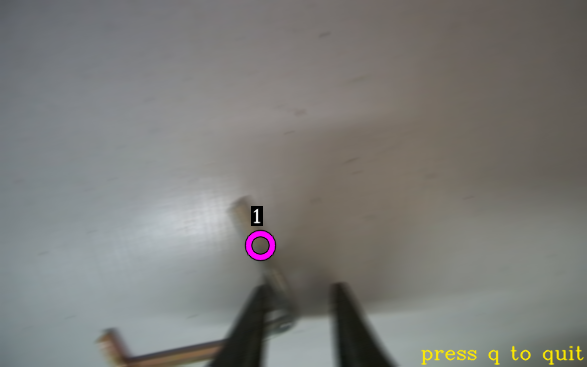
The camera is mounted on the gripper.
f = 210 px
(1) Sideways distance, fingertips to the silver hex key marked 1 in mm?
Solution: 16 mm left.
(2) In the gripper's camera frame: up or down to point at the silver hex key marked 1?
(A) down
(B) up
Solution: B
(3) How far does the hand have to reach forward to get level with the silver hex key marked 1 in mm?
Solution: 7 mm.
